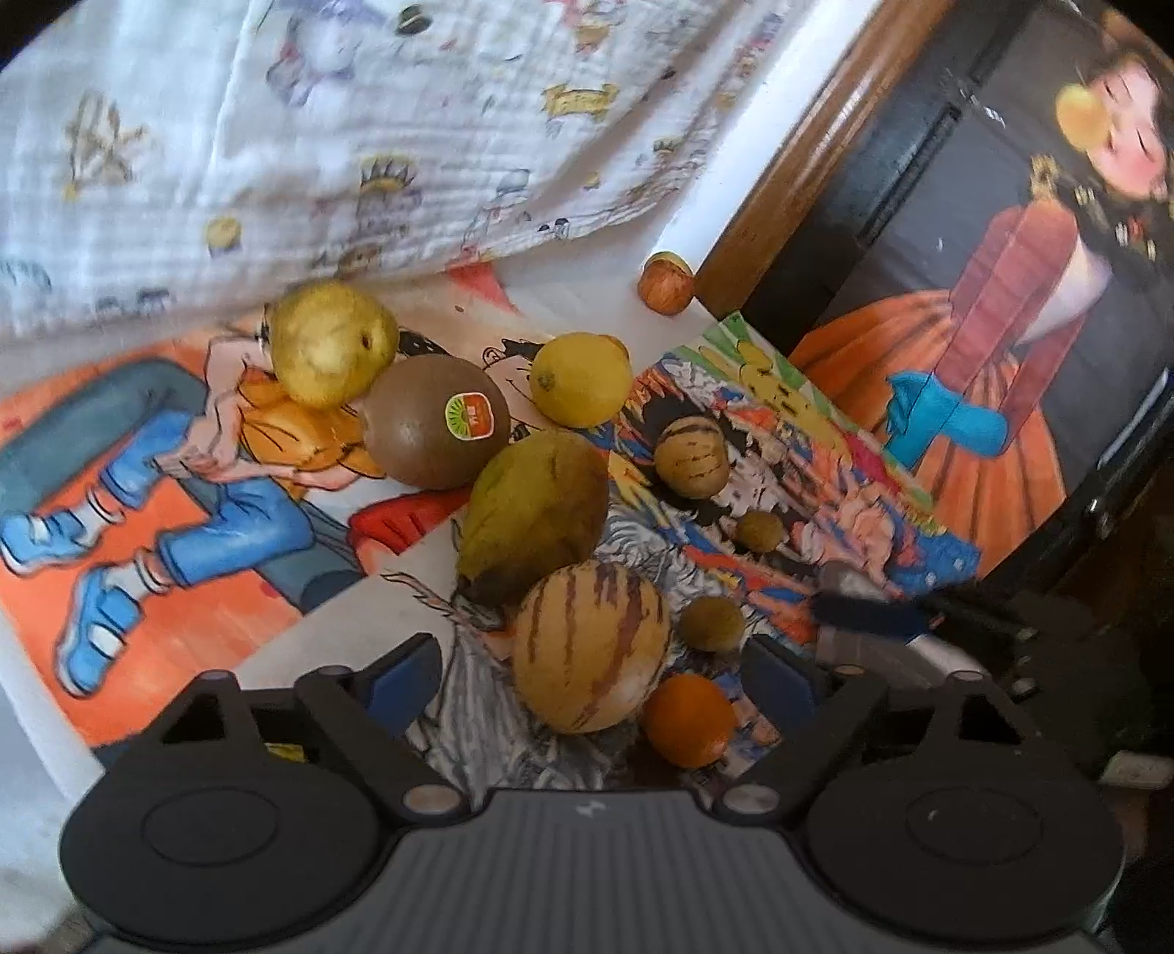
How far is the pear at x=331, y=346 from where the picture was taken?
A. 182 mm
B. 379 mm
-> A.
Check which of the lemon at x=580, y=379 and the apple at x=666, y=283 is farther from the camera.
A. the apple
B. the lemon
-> A.
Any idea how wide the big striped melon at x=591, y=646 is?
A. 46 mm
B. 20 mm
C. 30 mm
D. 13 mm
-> A.
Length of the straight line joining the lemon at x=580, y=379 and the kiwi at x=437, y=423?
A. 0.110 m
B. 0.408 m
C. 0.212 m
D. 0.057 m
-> A.
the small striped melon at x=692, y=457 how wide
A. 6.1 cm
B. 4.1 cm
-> B.
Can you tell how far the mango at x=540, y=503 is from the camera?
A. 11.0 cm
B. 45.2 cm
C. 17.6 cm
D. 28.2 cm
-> C.
